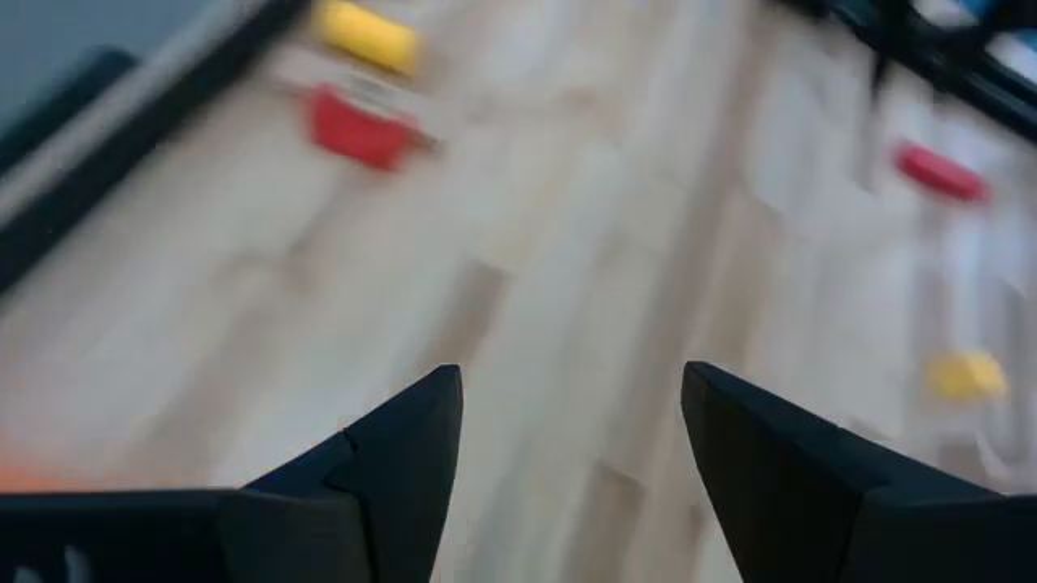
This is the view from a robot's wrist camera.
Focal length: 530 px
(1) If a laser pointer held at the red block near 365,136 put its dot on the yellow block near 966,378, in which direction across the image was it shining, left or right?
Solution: right
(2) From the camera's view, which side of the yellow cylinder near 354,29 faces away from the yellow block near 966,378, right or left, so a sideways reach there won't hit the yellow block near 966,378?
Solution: left
